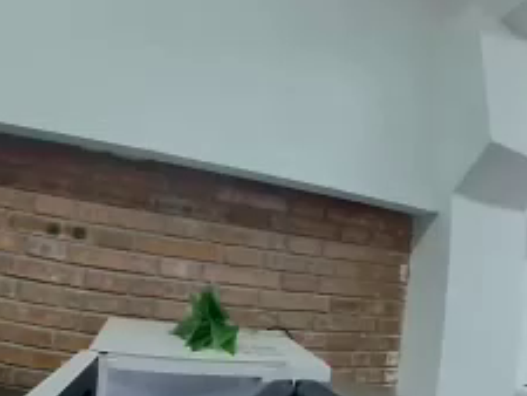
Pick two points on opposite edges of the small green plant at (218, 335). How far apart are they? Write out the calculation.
Actual size ≈ 12.2 cm
Opposite edges: (190, 307), (235, 352)
Apparent size = sqrt((235 - 190)^2 + (352 - 307)^2) = 64 px
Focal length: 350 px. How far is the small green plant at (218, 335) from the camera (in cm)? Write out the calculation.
Distance = focal length * actual size / apparent size = 350 * 12.2 / 64 = 66.7 cm
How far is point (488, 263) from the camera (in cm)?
110.4
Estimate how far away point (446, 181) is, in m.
1.10
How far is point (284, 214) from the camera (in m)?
1.06
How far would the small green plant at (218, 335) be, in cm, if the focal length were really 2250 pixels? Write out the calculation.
Distance = focal length * actual size / apparent size = 2250 * 12.2 / 64 = 428.9 cm
